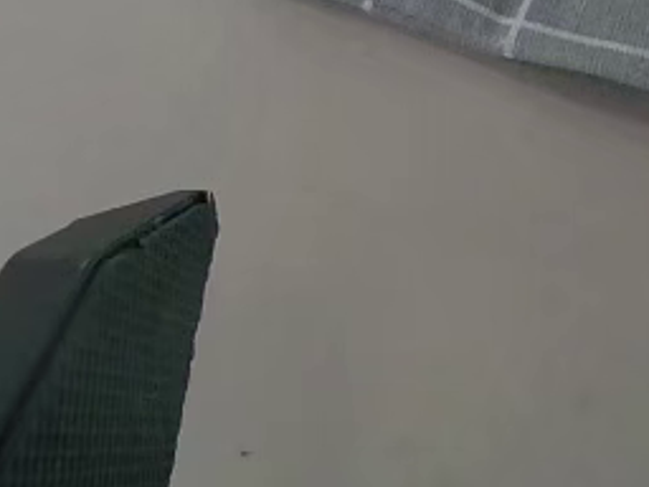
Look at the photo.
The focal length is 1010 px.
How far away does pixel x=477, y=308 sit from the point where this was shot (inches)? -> 7.3 in.
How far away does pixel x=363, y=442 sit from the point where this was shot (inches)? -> 6.6 in.
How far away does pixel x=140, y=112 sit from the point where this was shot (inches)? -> 8.5 in.
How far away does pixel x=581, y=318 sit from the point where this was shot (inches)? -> 7.2 in.
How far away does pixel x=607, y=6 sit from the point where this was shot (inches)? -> 8.8 in.
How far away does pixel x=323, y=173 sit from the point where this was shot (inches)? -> 8.1 in.
